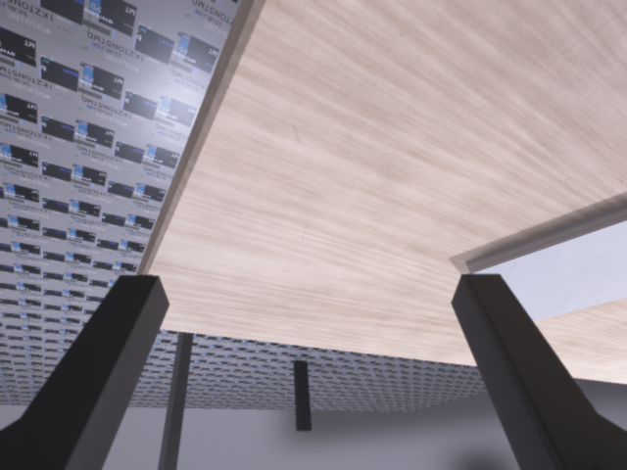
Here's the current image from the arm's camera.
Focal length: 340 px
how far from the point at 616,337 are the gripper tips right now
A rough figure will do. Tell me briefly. The fingertips are 372 millimeters from the point at 616,337.
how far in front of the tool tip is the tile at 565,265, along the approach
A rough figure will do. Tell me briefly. Approx. 70 millimeters.
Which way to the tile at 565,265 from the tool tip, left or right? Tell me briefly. Right, judging by the image.
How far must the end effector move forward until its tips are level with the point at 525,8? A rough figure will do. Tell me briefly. 40 millimeters along the approach axis.
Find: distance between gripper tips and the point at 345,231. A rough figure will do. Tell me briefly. 70 millimeters away.
